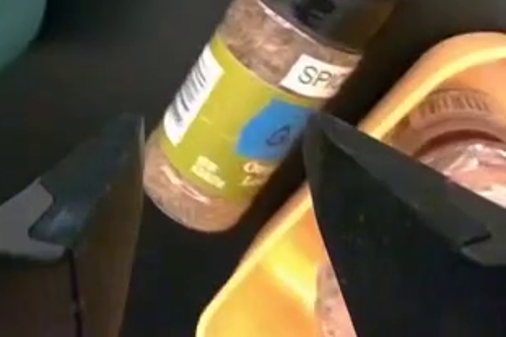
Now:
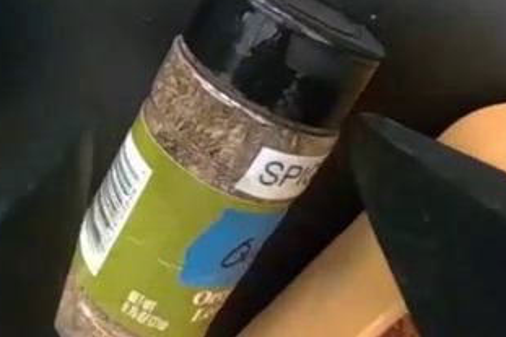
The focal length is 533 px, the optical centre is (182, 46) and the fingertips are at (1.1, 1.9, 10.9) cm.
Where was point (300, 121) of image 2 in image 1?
[335, 40]
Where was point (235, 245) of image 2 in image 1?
[277, 128]
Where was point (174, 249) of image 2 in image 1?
[233, 128]
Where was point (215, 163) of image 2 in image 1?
[269, 68]
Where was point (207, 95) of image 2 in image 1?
[268, 18]
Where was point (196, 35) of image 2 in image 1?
out of view
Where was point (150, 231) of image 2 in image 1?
[217, 114]
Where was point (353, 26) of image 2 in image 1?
out of view
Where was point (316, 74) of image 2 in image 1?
[350, 8]
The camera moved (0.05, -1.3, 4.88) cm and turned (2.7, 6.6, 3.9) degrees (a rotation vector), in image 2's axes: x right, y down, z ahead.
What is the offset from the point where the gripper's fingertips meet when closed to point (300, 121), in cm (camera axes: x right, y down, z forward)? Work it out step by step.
In image 1: (335, 40)
Lens distortion: small
Corrected for the turn = (335, 40) rotated by (-2.7, -6.6, -3.9) degrees = (271, 57)
Parallax in y = 57 - 121 = -64 px
Pixels from centre = 57 - 46 = 11 px
Depth = (focal length · move down - pixels from centre · move ahead) / parallax = (533 · (-1.3) - 11 · 4.88) / (-64) = (-692.9 - 53.68) / (-64) = -746.58 / (-64) = 11.7 cm
Right of the camera = (x - centre x) · depth / focal length = (300 - 182) · 11.7 / 533 = 2.6 cm
Down from the camera = (y - centre y) · depth / focal length = (121 - 46) · 11.7 / 533 = 1.6 cm
From the fingertips = (right, down, depth) - fingertips = (2.6, 1.6, 11.7) - (1.1, 1.9, 10.9) = (1.5, -0.3, 0.8) cm
If I closed now, would that point be between the fingertips? maybe
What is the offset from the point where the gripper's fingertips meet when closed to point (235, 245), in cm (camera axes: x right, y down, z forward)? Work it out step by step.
In image 1: (277, 128)
Lens distortion: small
Corrected for the turn = (277, 128) rotated by (-2.7, -6.6, -3.9) degrees = (221, 148)
Parallax in y = 148 - 245 = -97 px
Pixels from centre = 148 - 46 = 102 px
Depth = (focal length · move down - pixels from centre · move ahead) / parallax = (533 · (-1.3) - 102 · 4.88) / (-97) = (-692.9 - 497.76) / (-97) = -1190.66 / (-97) = 12.3 cm
Right of the camera = (x - centre x) · depth / focal length = (235 - 182) · 12.3 / 533 = 1.2 cm
Down from the camera = (y - centre y) · depth / focal length = (245 - 46) · 12.3 / 533 = 4.6 cm
From the fingertips = (right, down, depth) - fingertips = (1.2, 4.6, 12.3) - (1.1, 1.9, 10.9) = (0.1, 2.7, 1.4) cm
If I closed now, would that point be between the fingertips? no
